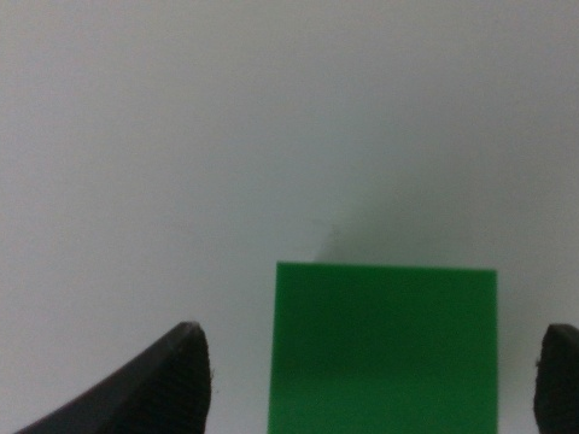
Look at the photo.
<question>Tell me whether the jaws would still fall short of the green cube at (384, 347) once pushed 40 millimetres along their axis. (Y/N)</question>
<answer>N</answer>
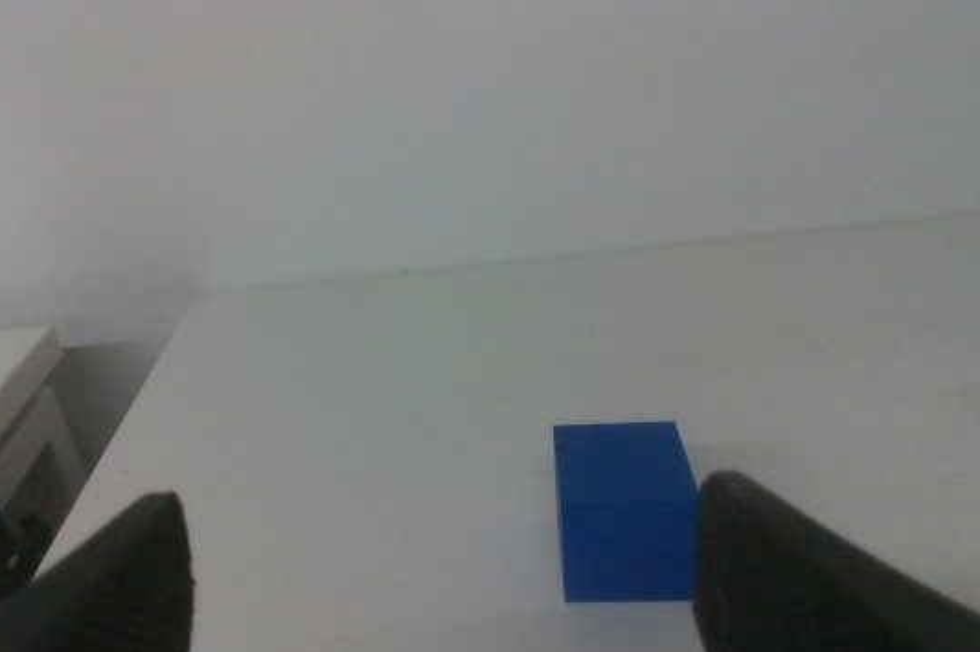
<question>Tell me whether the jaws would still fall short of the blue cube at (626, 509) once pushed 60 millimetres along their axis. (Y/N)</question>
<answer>Y</answer>
